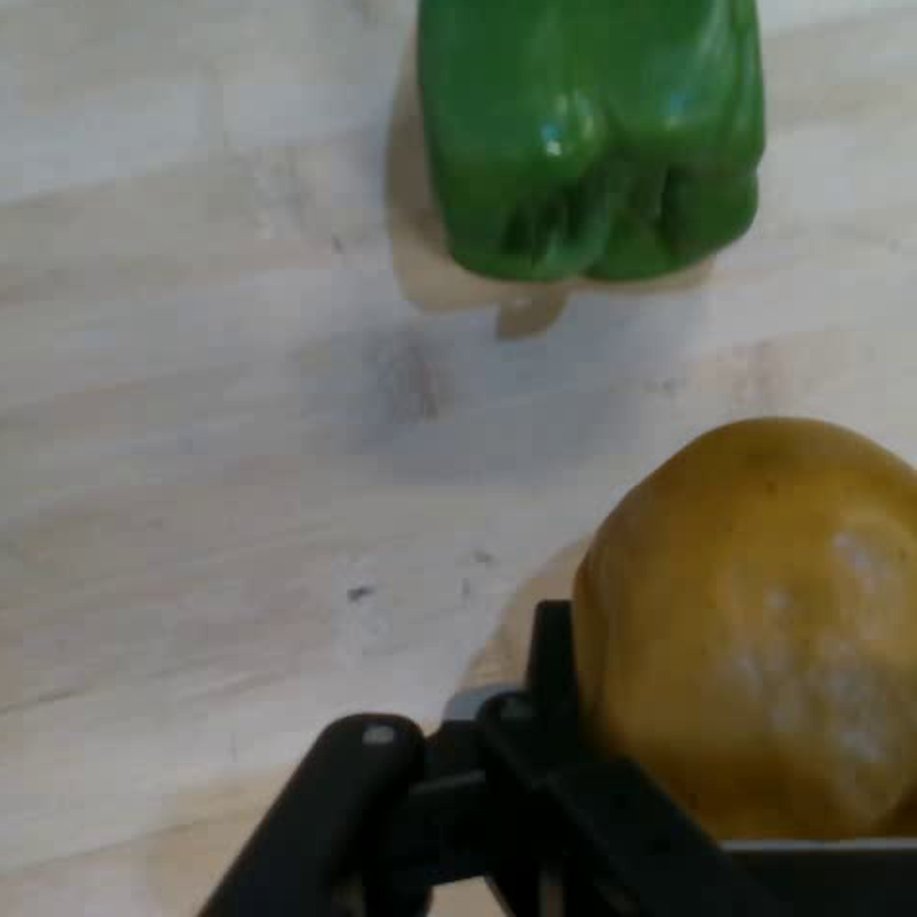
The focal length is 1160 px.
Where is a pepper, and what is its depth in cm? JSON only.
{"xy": [590, 128], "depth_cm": 21.3}
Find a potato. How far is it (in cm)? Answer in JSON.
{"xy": [777, 638], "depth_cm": 13.8}
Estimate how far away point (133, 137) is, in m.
0.276
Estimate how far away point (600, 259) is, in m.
0.256
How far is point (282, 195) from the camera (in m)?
0.275
